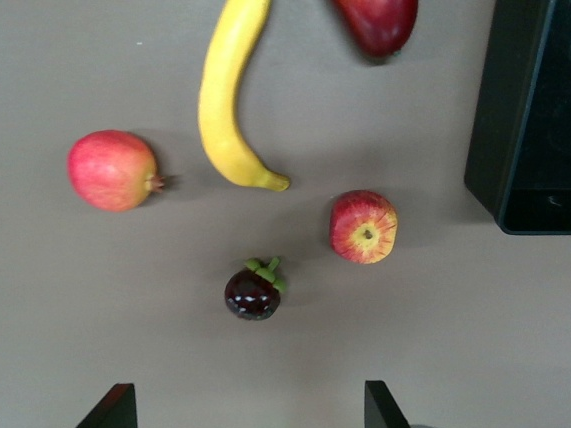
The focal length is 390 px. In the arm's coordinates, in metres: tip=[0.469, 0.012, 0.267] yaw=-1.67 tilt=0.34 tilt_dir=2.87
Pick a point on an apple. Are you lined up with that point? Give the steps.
Apple: at (364, 222)
Going straight down, the gripper lands at: (281, 196)
Error right in the image ≈ 0.079 m
Error up in the image ≈ -0.007 m
Image right, in the arm's axes = (cos(yaw), sin(yaw)) = (cos(-1.67), sin(-1.67)) = (-0.099, -0.995)
Image up, in the arm's axes = (-sin(yaw), cos(yaw)) = (0.995, -0.099)
Move = error right · image right + error up · image up = 0.079 · (-0.099, -0.995) + (-0.007) · (0.995, -0.099) = (-0.015, -0.078) m
Target = tip + move = (0.469, 0.012) + (-0.015, -0.078) = (0.454, -0.066) m
Length of the move = √((-0.015)² + (-0.078)²) = 0.079 m
Lined up (within 0.02 m)? 0.079 ≥ 0.02, so no
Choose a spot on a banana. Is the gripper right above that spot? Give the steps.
Banana: at (241, 20)
Going straight down, the gripper lands at: (281, 196)
Error right in the image ≈ -0.029 m
Error up in the image ≈ 0.162 m
Image right, in the arm's axes = (cos(yaw), sin(yaw)) = (cos(-1.67), sin(-1.67)) = (-0.099, -0.995)
Image up, in the arm's axes = (-sin(yaw), cos(yaw)) = (0.995, -0.099)
Move = error right · image right + error up · image up = -0.029 · (-0.099, -0.995) + 0.162 · (0.995, -0.099) = (0.164, 0.013) m
Target = tip + move = (0.469, 0.012) + (0.164, 0.013) = (0.633, 0.025) m
Length of the move = √(0.164² + 0.013²) = 0.165 m
Lined up (within 0.02 m)? 0.165 ≥ 0.02, so no
